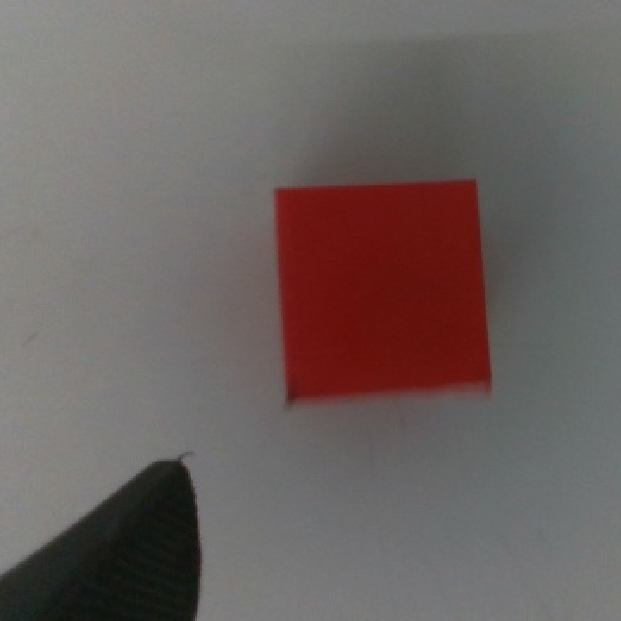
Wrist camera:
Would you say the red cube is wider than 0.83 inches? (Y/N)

Y.

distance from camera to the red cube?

7 inches.

